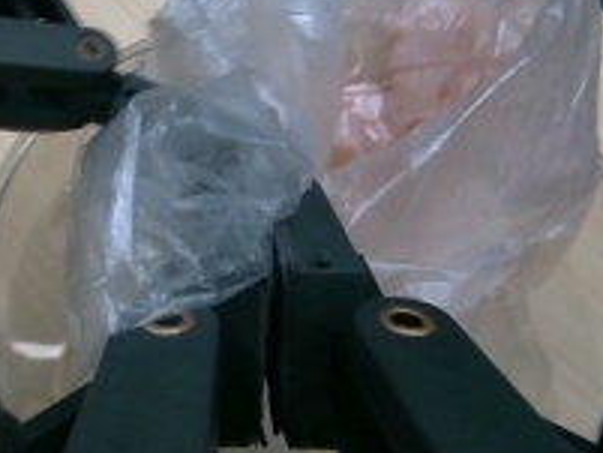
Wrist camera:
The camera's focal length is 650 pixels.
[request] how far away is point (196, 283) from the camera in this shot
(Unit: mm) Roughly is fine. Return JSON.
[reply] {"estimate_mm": 84}
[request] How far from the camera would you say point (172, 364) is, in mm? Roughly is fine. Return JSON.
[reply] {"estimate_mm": 68}
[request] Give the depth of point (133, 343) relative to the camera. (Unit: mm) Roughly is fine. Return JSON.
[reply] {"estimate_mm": 71}
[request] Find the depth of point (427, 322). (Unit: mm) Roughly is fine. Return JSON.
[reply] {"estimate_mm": 77}
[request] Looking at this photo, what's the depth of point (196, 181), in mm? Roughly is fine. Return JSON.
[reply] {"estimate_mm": 90}
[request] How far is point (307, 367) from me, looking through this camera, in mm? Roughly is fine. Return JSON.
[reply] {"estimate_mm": 84}
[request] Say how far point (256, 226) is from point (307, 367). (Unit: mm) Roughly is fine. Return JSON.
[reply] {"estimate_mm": 20}
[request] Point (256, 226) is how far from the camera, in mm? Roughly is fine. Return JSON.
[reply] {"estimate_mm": 90}
